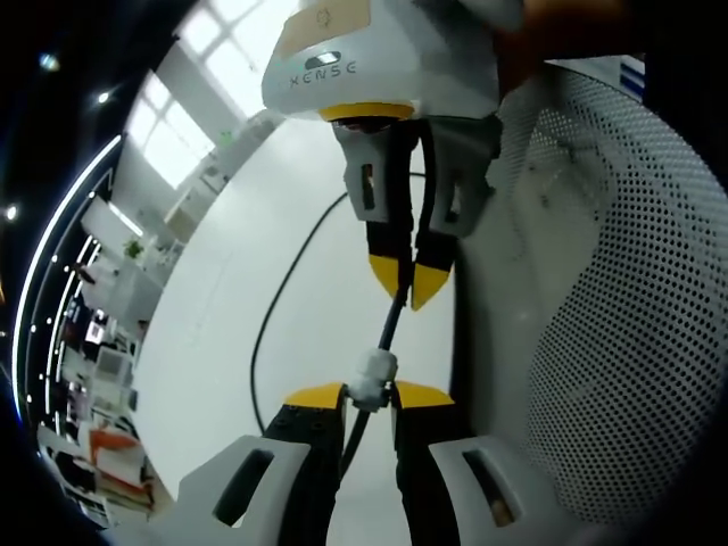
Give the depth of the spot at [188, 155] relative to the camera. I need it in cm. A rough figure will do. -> 244 cm.
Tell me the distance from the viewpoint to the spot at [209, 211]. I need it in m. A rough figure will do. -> 1.04 m.
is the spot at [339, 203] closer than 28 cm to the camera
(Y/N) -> N.
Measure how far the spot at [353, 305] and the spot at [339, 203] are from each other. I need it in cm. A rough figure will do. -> 24 cm.
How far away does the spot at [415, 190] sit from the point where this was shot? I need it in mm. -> 393 mm.
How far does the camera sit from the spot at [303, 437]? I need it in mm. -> 60 mm.
